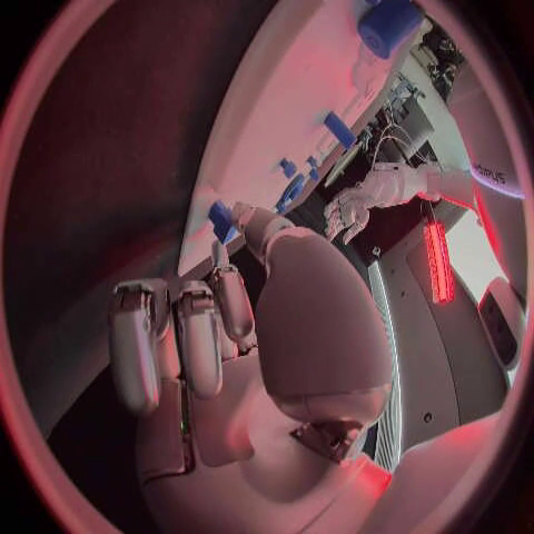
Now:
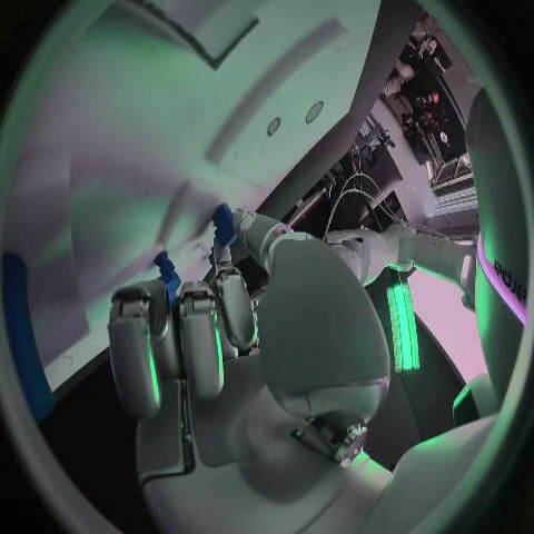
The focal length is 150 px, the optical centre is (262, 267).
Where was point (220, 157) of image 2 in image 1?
[346, 116]
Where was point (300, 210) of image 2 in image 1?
[338, 166]
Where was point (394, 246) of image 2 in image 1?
[423, 180]
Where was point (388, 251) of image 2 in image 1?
[418, 180]
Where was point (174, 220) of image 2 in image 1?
[327, 137]
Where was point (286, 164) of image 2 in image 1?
[354, 120]
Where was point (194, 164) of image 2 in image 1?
[340, 116]
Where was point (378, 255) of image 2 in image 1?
[411, 180]
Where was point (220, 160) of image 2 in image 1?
[345, 117]
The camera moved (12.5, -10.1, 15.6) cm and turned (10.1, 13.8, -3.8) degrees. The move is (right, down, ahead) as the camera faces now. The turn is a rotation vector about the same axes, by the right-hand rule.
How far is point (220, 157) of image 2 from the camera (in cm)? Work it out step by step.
Match in image 1: (346, 116)
Lens distortion: too large to triangulate
Depth ≈ 8.1 cm
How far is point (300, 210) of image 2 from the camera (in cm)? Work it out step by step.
Match in image 1: (338, 166)
Lens distortion: too large to triangulate
Depth ≈ 143.2 cm
